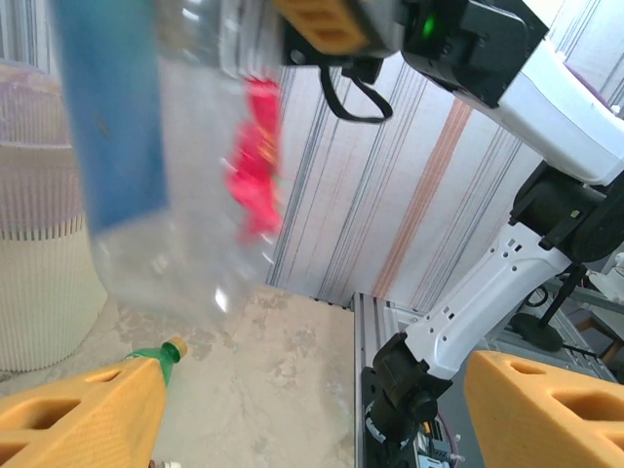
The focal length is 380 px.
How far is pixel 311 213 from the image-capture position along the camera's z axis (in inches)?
29.37

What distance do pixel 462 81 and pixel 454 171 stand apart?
0.471 metres

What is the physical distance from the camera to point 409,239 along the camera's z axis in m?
0.749

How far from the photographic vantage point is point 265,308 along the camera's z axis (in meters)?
0.685

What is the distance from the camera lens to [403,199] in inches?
28.19

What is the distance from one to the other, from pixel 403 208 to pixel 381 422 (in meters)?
0.381

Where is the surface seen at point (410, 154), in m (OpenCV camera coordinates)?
(0.184, -0.138, 0.680)

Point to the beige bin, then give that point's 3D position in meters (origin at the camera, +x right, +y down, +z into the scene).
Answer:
(39, 283), at (-0.281, 0.054, 0.394)

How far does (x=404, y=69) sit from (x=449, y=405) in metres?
0.555

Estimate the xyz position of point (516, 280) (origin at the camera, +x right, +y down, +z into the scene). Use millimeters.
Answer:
(222, 52, 402)

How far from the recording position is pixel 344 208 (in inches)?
28.94

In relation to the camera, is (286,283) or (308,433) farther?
(286,283)

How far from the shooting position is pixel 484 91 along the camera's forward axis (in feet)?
0.836

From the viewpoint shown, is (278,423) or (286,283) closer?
(278,423)

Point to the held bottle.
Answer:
(127, 146)

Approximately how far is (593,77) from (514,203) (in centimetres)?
35.5

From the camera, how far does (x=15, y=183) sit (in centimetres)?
32.7

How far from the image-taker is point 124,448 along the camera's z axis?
0.250 ft
